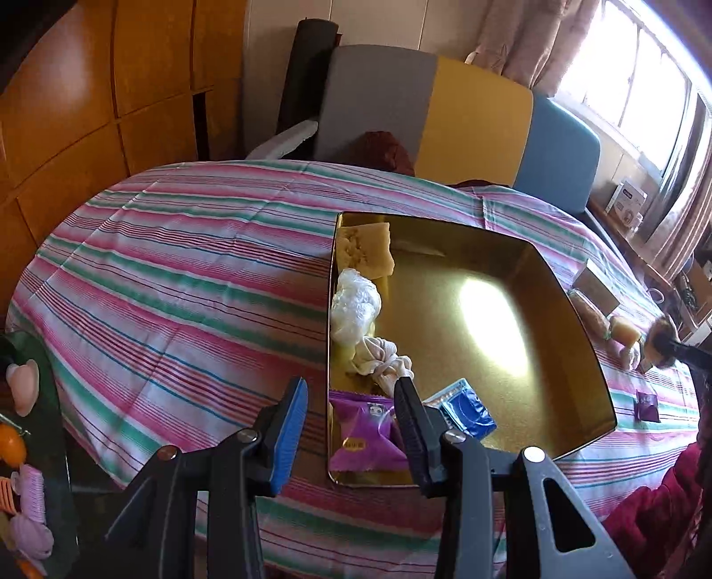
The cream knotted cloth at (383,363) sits 211 mm from the camera.
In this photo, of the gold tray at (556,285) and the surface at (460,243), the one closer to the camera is the gold tray at (556,285).
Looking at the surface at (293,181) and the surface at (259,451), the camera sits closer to the surface at (259,451).
